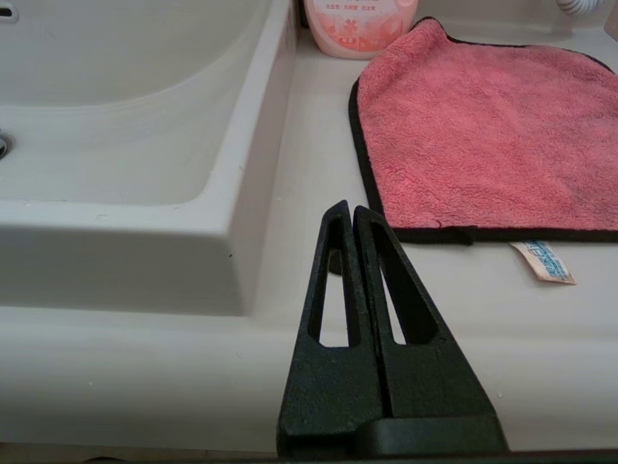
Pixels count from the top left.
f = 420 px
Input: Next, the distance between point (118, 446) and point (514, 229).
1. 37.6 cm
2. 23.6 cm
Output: 2.
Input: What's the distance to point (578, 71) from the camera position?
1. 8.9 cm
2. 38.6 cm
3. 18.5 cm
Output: 2.
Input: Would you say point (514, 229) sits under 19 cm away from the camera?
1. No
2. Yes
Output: 1.
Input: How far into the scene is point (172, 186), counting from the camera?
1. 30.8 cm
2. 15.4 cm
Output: 1.
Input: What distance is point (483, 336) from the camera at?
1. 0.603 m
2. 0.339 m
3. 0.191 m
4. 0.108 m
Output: 3.
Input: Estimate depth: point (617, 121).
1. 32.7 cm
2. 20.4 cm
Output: 1.
